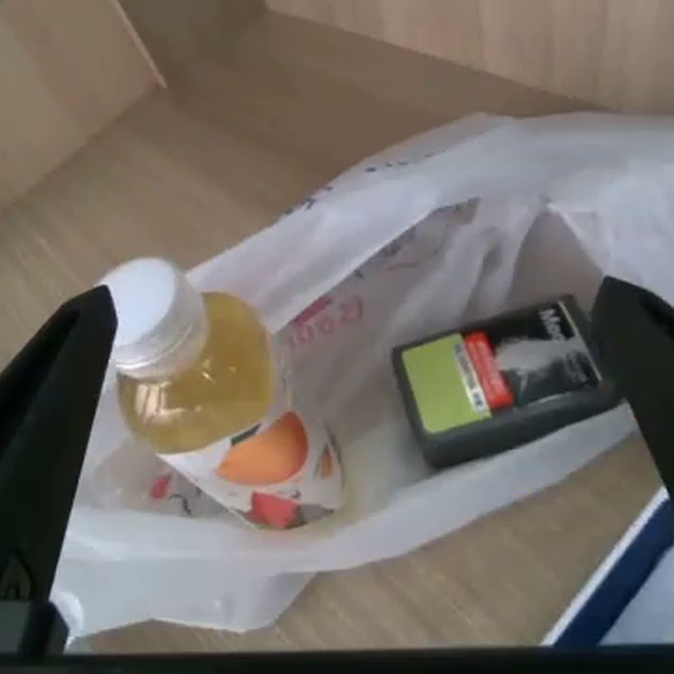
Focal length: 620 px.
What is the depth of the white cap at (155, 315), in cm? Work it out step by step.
Actual size ≈ 4.4 cm
Edges: (148, 259), (164, 374)
Apparent size = √((164 - 148)² + (374 - 259)²) = 116 px
Distance = focal length × actual size / apparent size = 620 × 4.4 / 116 = 23.5 cm
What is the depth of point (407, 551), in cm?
29.5
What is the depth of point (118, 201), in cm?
52.3
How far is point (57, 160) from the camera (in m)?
0.595
